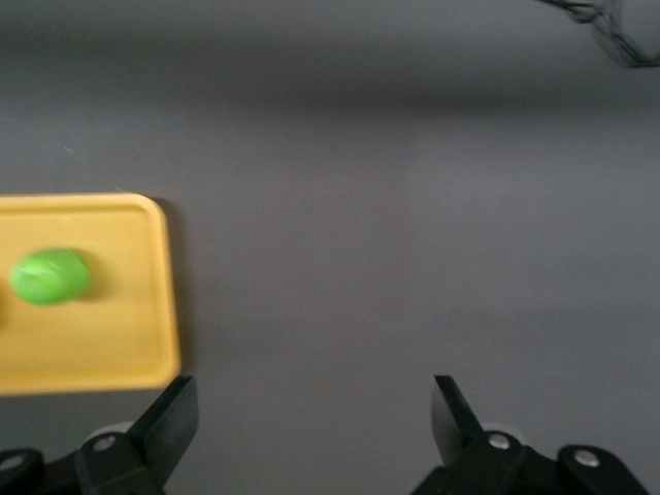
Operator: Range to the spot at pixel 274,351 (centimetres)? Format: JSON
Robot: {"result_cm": 56.9}
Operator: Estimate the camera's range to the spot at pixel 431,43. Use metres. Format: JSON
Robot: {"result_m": 0.521}
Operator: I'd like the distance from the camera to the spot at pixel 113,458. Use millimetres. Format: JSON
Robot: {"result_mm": 101}
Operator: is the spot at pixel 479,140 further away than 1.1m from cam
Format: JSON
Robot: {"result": false}
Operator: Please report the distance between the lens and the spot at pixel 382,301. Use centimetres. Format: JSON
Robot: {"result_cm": 56.9}
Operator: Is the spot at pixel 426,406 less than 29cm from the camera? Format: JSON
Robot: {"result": false}
